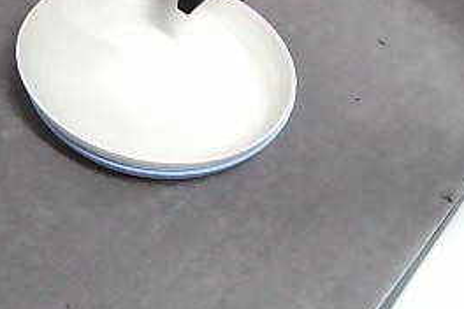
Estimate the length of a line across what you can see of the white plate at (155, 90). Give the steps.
Actual span ≈ 20.1 cm
Edges: (19, 58), (296, 92)
Span in pixels = √((296 − 19)² + (92 − 58)²) = 279 px
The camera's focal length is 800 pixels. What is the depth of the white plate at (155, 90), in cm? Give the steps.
Depth = focal length × actual span ÷ span in pixels = 800 × 20.1 ÷ 279 = 57.6 cm
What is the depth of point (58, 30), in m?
0.597
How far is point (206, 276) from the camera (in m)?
0.514
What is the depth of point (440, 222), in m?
0.572
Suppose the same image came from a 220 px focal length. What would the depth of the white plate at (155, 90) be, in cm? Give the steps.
Depth = focal length × actual span ÷ span in pixels = 220 × 20.1 ÷ 279 = 15.8 cm
